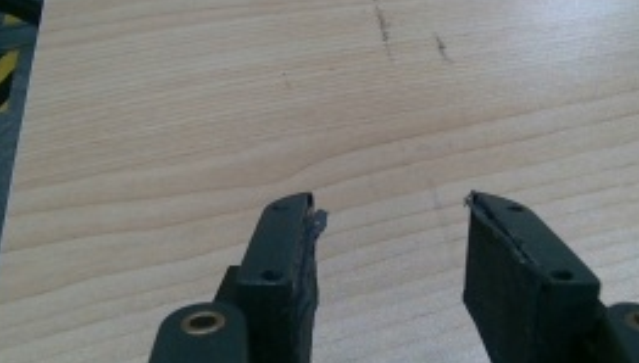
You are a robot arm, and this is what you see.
(1) I wonder if the spot at (628, 222) is further away from the camera than the spot at (149, 74).
Solution: Nope
(2) In terms of distance to the camera, which is greater: the spot at (467, 169) or the spot at (113, 45)?
Solution: The spot at (113, 45)
(3) Give me the range from the camera to the spot at (574, 162). Answer in centimeters.
Solution: 17.7cm
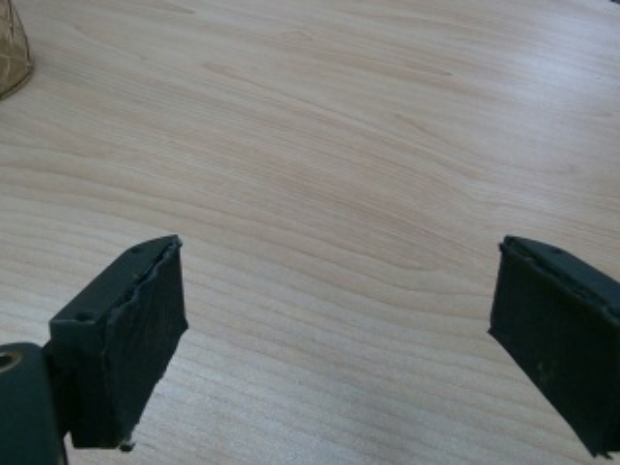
(4) I wonder if the spot at (223, 231) is further away from the camera than the spot at (278, 392).
Solution: Yep
(5) Give me the range from the camera to the spot at (407, 274). Answer in centimeters.
Solution: 17.1cm
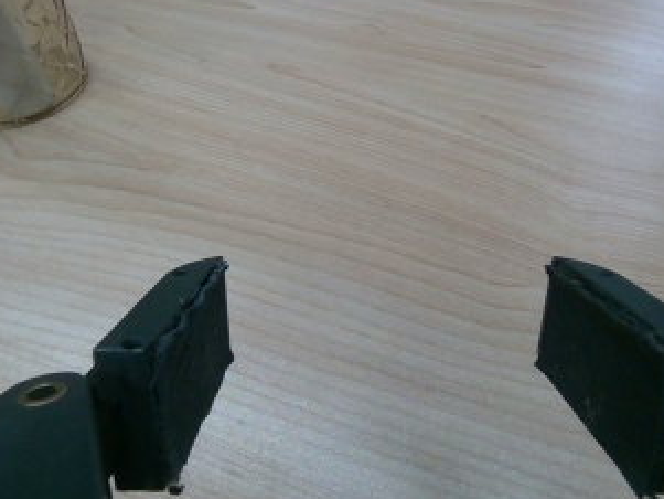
(6) I wonder if the spot at (517, 197) is further away from the camera than the spot at (307, 486).
Solution: Yep
(7) Give me the range from the camera to the spot at (159, 142). Answer in centimeters.
Solution: 22.1cm
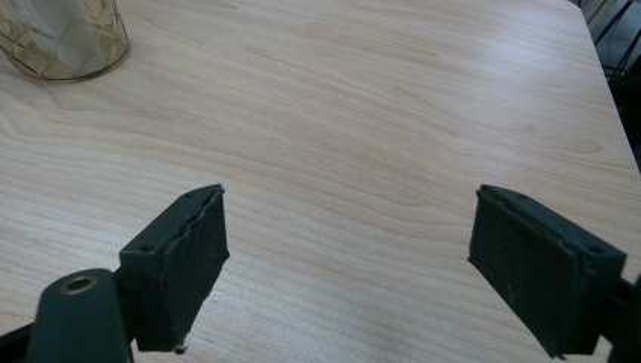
(8) I wonder if the spot at (454, 165) is further away from the camera than the spot at (41, 244).
Solution: Yep
(9) Give me the range from the camera to the spot at (213, 23). Answer in centimeters.
Solution: 26.7cm
